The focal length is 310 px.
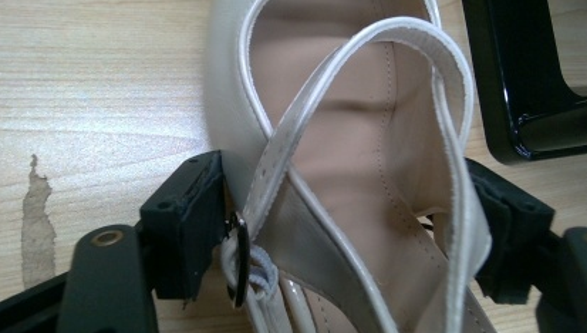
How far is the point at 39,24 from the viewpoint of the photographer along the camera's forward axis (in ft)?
0.344

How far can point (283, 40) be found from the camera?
10.9 centimetres

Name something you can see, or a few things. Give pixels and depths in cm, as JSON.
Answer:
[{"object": "black rack", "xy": [519, 83], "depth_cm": 14.1}, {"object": "shoe", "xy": [329, 131], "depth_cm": 11.0}]

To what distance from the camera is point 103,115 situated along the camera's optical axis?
0.351ft

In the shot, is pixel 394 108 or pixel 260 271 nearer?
pixel 260 271

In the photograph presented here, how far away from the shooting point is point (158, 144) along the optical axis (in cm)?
11.1

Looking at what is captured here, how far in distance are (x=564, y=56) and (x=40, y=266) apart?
0.255 meters

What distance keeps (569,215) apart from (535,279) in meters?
0.122

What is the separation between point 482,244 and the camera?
7.1 cm

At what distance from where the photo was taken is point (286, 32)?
0.109 m

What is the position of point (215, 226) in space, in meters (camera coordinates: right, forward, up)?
(-0.021, 0.085, -0.017)

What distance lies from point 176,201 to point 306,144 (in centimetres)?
5.1

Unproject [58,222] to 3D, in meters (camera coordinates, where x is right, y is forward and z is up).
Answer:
(-0.077, 0.100, -0.018)

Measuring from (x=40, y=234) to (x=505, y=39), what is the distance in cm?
20.3

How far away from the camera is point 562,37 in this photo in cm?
16.6

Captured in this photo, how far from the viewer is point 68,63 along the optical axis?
0.106m

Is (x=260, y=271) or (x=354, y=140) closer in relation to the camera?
(x=260, y=271)

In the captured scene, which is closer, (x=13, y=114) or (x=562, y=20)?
(x=13, y=114)
